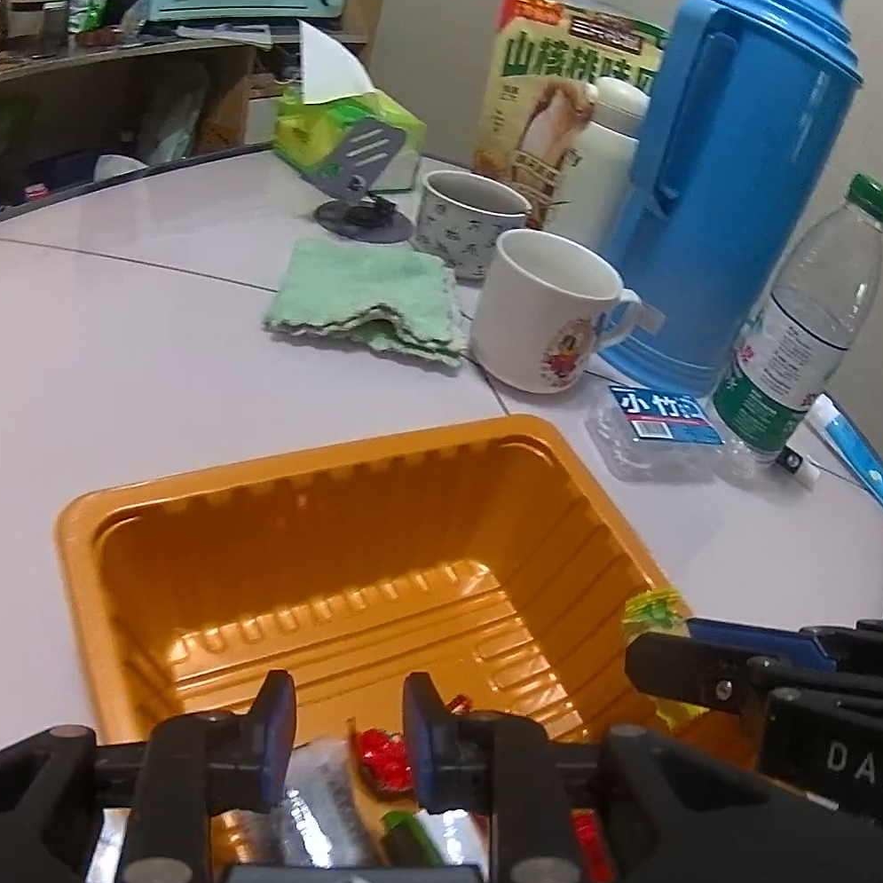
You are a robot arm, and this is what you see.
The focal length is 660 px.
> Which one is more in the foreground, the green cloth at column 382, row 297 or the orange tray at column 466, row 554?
orange tray
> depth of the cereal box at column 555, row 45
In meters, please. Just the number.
0.457
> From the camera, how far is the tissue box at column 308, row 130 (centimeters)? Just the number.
56.3
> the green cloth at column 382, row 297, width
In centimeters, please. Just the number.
12.0
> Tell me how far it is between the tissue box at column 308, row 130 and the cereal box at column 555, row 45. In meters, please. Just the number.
0.251
